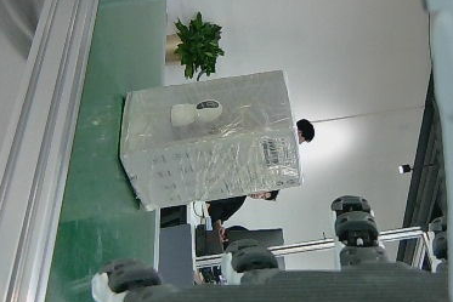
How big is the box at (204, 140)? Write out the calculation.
Physical span ≈ 19.5 cm
Edges: (121, 154), (294, 126)
Span in the image = √((294 - 121)² + (154 - 126)²) = 175 px
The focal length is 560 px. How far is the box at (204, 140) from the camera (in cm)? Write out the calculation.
Distance = focal length · physical span / span in the image = 560 · 19.5 / 175 = 62.4 cm
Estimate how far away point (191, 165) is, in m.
0.636
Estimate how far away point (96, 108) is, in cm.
60.4
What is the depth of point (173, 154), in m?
0.626
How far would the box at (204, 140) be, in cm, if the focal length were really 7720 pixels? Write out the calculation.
Distance = focal length · physical span / span in the image = 7720 · 19.5 / 175 = 860.2 cm
